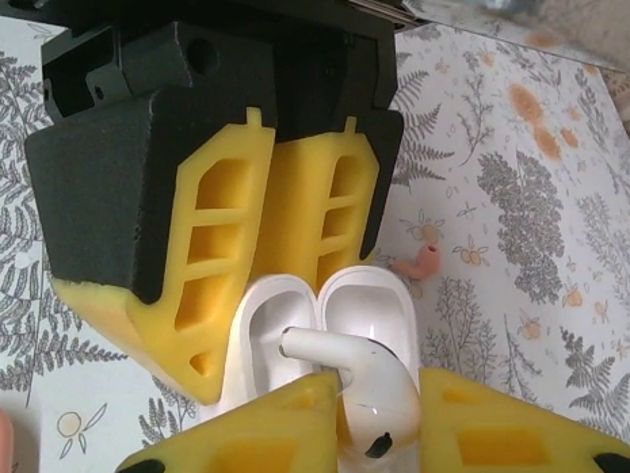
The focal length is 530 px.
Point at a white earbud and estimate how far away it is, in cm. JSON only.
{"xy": [380, 393], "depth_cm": 8.5}
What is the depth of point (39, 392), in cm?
19.7
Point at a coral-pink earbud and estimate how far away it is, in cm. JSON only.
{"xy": [427, 264], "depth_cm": 31.3}
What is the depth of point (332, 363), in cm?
9.8
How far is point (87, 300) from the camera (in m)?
0.10
